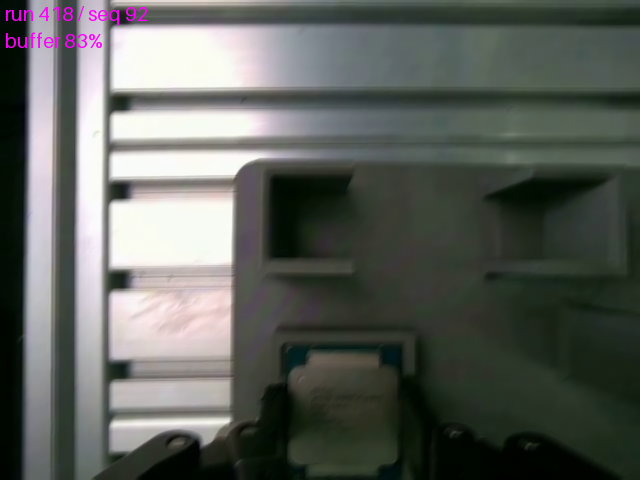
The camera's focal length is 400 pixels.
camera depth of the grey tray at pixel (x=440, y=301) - 17.0 cm
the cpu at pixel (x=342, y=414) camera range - 14.8 cm
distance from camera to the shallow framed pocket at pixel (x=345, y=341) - 15.7 cm
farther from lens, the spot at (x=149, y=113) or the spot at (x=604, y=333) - The spot at (x=149, y=113)
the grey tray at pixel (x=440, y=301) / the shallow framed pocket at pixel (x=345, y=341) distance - 4.6 cm
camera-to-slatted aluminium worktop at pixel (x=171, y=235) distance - 17.6 cm
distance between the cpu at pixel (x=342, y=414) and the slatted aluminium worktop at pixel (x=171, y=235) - 10.4 cm
